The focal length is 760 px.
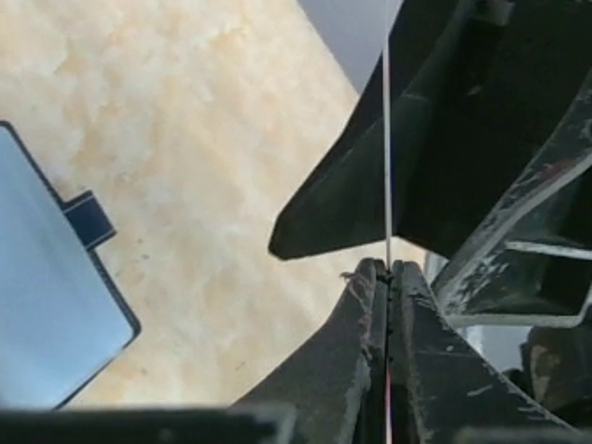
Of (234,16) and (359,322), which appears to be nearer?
(359,322)

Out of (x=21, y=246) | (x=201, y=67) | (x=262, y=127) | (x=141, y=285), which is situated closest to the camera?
(x=21, y=246)

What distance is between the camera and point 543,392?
46.8 cm

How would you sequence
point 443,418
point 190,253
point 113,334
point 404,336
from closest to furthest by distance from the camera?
1. point 443,418
2. point 404,336
3. point 113,334
4. point 190,253

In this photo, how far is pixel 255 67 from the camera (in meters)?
0.522

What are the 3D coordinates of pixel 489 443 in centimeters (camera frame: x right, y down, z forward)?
(0.9, 1.0, 3.4)

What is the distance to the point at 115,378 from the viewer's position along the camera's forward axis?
321 millimetres

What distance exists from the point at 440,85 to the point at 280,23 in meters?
0.356

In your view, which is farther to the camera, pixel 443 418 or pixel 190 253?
pixel 190 253

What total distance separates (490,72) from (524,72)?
1.2 centimetres

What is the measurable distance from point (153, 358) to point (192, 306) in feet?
0.137

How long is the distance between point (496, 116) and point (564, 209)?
0.124 ft

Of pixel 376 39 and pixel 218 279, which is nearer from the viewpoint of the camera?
pixel 218 279

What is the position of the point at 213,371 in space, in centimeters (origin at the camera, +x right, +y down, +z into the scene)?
(-3.8, 7.0, 37.1)

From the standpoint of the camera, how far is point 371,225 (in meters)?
0.242

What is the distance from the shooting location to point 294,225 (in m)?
0.212

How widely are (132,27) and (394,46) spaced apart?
0.216 meters

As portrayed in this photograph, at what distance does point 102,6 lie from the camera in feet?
1.326

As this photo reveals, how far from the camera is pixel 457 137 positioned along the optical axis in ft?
0.814

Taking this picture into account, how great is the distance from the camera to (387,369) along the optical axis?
92 mm

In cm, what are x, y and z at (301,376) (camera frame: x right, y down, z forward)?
(0.1, 1.8, 8.9)

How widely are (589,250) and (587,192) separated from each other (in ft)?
0.060

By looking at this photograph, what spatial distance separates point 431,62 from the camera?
0.242 m
